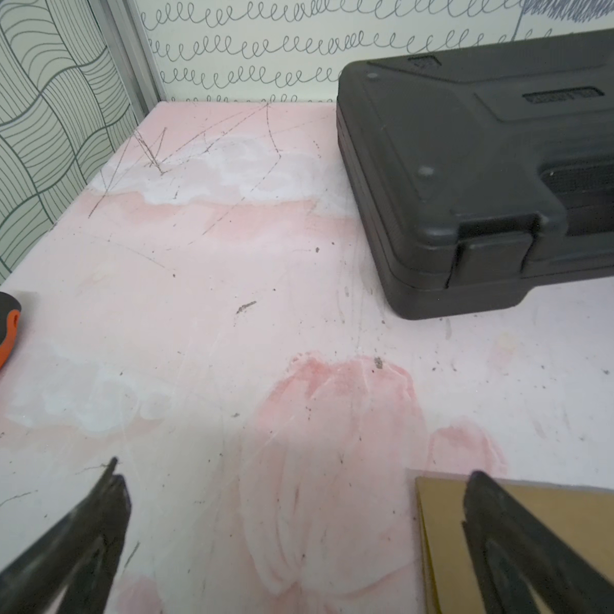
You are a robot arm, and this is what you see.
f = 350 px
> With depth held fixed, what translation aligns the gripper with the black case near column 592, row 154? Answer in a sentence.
The horizontal and vertical correction to target the black case is 14.6 cm to the right and 7.1 cm up.
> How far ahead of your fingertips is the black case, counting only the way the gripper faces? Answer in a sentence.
Ignoring sideways offset, the black case is ahead of the fingertips along the approach axis by 12.0 cm.
